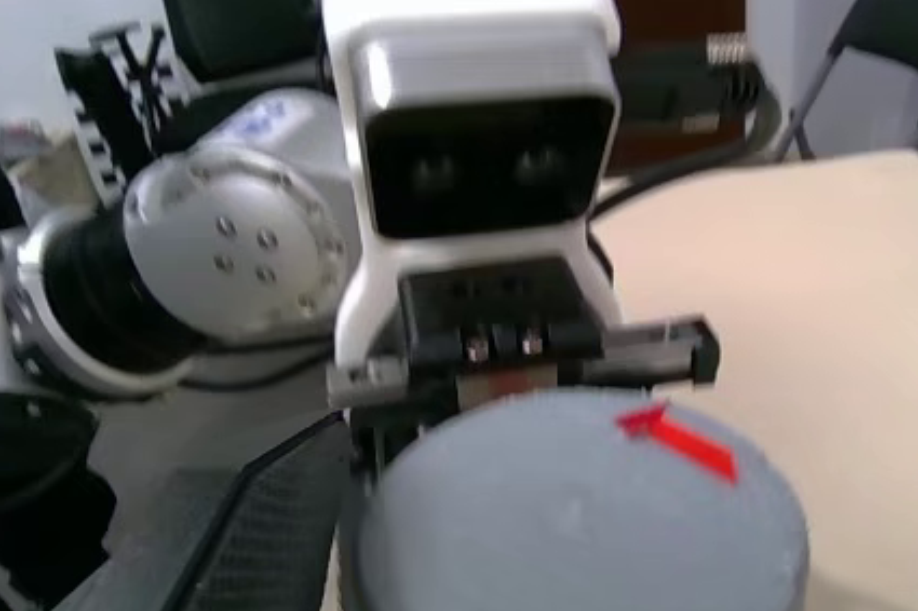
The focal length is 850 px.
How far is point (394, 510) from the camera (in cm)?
9.4
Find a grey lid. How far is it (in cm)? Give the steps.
Pixel: (575, 601)
Edge pixels: (357, 578), (806, 578)
Size in pixels = 806 - 357 = 449 px
Physical size ≈ 4.6 cm
Depth = focal length × physical size / size in pixels = 850 × 4.6 / 449 = 8.7 cm
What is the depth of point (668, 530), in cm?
8.9
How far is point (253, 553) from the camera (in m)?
0.07
